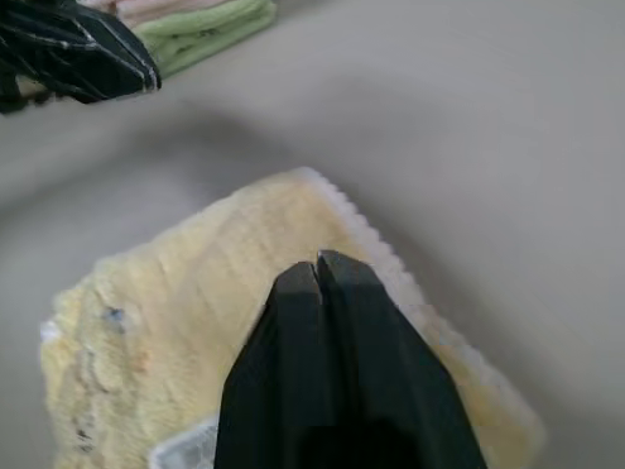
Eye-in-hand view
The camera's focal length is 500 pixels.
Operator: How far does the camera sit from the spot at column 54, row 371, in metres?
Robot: 0.167 metres
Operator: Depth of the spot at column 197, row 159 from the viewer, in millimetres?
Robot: 310 millimetres
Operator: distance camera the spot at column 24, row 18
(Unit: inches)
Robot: 6.0 inches
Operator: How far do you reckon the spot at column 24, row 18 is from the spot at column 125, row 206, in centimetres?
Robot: 15.1 centimetres
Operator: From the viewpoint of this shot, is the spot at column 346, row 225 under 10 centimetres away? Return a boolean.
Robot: false
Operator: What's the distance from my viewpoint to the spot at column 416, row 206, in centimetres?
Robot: 22.7 centimetres
